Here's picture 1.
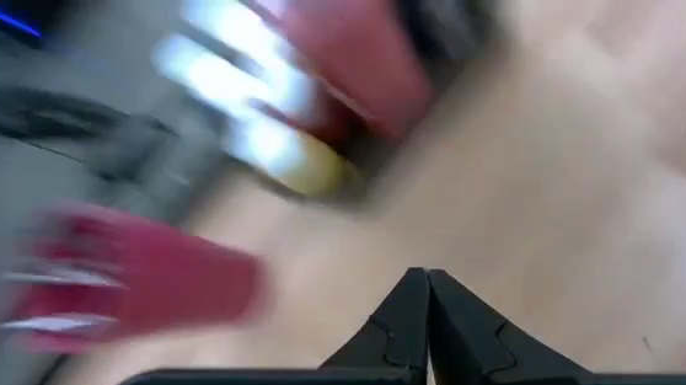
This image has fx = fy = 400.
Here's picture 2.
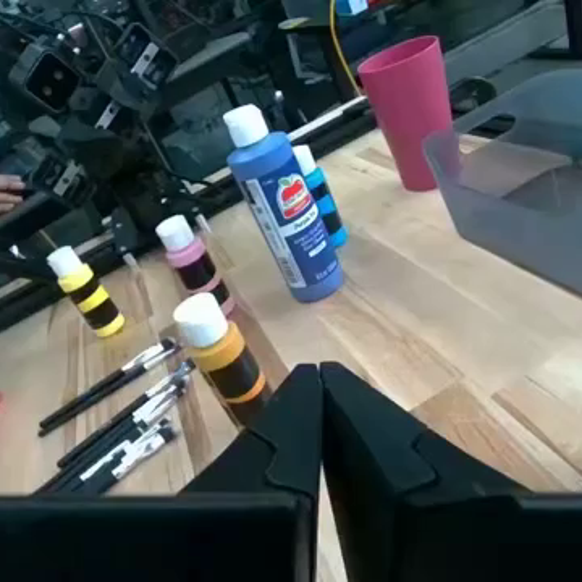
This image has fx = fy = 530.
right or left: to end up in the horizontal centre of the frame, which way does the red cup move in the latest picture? left
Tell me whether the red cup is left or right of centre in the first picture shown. left
